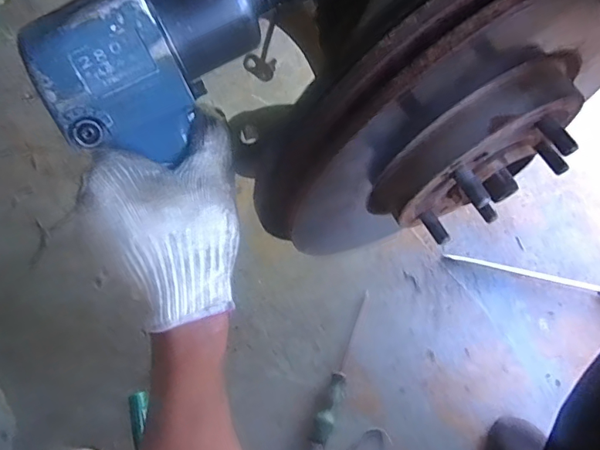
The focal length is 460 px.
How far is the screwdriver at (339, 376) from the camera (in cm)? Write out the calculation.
Edges: (365, 292), (315, 446)
True span across the line of sight: about 26.0 cm
Apparent span = sqrt((365 - 315)^2 + (446 - 292)^2) = 162 px
Depth = focal length * true span / apparent span = 460 * 26.0 / 162 = 73.8 cm
